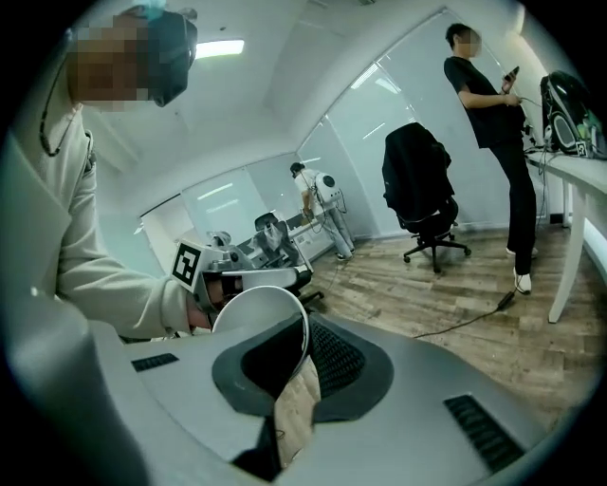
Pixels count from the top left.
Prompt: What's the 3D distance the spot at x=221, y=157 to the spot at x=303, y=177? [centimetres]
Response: Around 164 cm

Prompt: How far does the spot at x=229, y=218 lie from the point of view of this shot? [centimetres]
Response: Around 225 cm

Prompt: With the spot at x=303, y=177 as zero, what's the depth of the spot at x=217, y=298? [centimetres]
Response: Around -175 cm

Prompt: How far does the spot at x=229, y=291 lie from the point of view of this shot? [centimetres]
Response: Around 17 cm

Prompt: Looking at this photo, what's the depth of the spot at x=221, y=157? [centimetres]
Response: Around 213 cm

